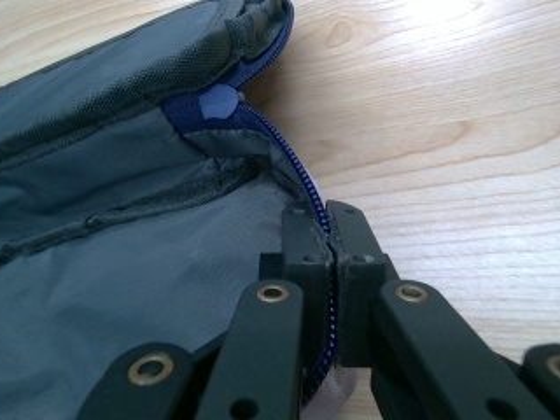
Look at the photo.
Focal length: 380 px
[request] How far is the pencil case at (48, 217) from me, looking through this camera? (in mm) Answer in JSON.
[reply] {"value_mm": 180}
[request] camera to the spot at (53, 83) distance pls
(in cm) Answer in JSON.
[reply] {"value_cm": 16.5}
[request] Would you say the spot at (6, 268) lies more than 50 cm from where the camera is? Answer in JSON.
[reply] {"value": false}
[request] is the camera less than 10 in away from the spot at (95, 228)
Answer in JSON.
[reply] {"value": true}
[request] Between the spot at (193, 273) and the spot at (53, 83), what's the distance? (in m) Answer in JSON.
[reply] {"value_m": 0.106}
